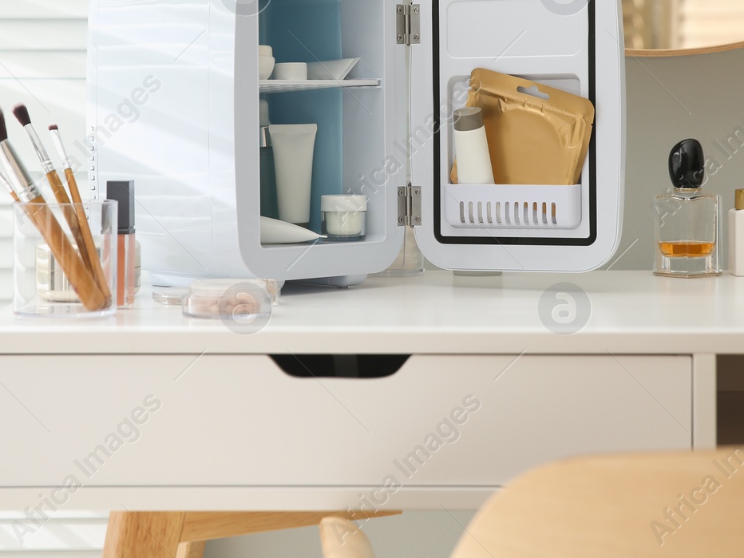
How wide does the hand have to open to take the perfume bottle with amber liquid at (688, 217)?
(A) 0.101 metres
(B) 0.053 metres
B
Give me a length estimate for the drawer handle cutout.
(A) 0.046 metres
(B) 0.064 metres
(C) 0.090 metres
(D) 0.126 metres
C
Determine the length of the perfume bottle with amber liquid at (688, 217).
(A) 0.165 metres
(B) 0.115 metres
B
